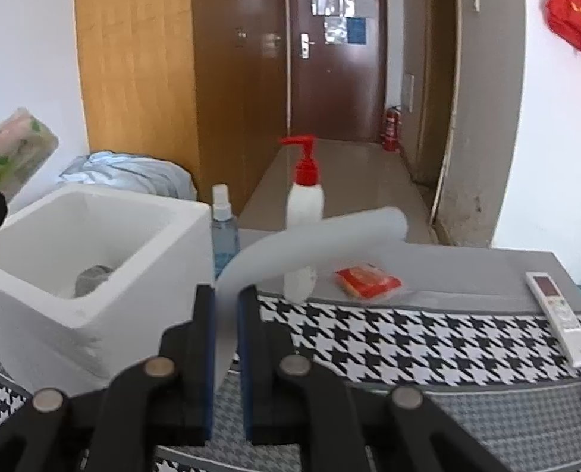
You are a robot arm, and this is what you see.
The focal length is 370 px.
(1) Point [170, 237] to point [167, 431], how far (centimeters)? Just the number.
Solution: 20.8
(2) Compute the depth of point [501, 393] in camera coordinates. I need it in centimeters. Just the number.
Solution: 31.7
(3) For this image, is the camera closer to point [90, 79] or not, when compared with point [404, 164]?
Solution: Yes
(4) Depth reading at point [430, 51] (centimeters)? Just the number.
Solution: 229.9
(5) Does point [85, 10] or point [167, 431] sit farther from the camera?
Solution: point [85, 10]
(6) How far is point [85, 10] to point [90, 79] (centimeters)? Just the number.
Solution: 32.8
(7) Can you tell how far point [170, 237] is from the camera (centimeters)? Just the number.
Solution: 26.1
